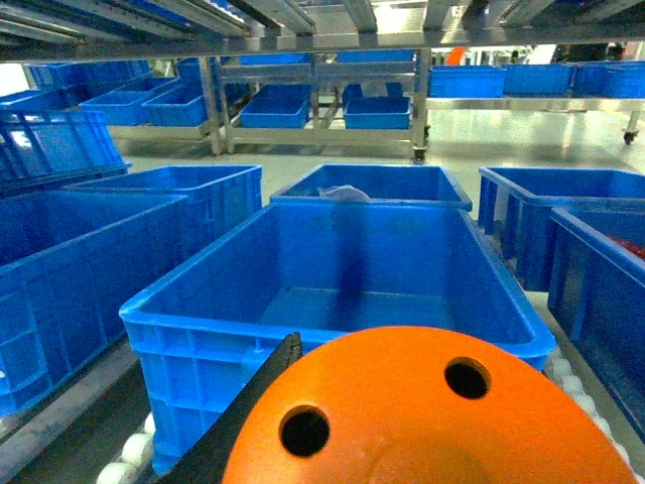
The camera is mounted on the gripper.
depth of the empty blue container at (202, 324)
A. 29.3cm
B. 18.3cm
A. 29.3cm
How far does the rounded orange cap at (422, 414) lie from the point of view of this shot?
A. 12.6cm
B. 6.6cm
B. 6.6cm
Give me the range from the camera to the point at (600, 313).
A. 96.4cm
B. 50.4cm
B. 50.4cm
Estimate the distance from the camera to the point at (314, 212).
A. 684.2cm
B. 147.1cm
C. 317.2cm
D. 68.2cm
D. 68.2cm
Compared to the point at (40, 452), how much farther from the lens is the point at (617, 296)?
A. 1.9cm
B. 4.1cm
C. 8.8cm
C. 8.8cm
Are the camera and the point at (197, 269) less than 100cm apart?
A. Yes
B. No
A. Yes
